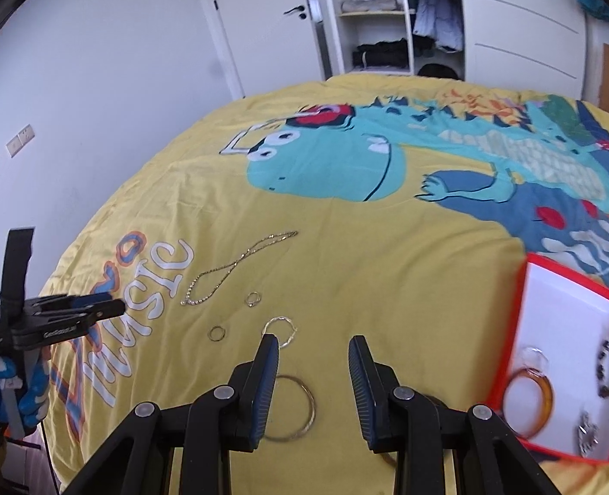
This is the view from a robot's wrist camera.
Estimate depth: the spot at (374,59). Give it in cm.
122.4 cm
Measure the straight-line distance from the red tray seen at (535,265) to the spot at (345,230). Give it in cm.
25.8 cm
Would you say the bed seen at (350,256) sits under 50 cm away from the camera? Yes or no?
yes
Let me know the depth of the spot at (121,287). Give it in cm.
38.3 cm
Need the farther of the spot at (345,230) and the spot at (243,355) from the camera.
the spot at (345,230)
